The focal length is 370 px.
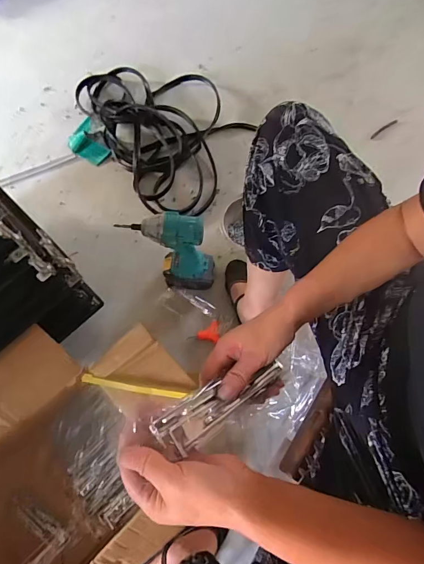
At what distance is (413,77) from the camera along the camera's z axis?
3.843 feet

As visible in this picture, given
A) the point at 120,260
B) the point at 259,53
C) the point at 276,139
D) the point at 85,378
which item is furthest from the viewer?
the point at 259,53

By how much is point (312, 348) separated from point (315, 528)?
1.809ft

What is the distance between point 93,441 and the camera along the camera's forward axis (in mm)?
810

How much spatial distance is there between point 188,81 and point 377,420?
3.950 feet

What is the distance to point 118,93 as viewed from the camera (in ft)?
4.040

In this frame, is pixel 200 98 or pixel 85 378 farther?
pixel 200 98

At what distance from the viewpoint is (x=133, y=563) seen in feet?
2.134

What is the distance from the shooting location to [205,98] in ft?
4.009

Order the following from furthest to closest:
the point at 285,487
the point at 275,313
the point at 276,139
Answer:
the point at 276,139, the point at 275,313, the point at 285,487

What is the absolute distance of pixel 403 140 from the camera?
110.6 centimetres

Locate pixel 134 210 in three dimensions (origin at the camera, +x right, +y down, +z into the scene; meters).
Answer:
(-0.217, -0.201, 1.052)

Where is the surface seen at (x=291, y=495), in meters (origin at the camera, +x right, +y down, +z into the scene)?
(0.070, 0.189, 0.311)

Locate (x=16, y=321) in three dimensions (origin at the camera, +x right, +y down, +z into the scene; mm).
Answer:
(-348, 71, 667)

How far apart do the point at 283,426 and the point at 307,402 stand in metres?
0.092

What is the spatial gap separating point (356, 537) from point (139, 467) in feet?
0.631

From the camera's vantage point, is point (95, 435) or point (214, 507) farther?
point (95, 435)

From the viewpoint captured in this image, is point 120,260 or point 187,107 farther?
point 187,107

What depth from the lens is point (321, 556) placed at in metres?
0.278

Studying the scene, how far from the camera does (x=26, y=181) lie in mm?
1139

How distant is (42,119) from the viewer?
1.248 metres

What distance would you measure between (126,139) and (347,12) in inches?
36.04

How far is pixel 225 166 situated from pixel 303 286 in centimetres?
78.1
